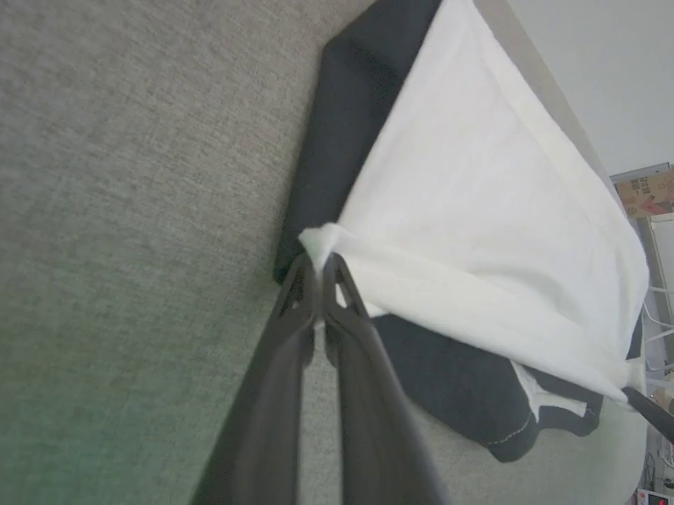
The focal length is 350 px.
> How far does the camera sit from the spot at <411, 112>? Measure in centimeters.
Approx. 17.2 centimeters.
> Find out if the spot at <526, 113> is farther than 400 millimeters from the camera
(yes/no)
No.
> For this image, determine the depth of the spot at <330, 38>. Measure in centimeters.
Approx. 15.0 centimeters.
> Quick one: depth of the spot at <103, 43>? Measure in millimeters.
Approx. 88 millimeters.
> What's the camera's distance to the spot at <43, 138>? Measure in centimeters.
Approx. 7.8 centimeters.
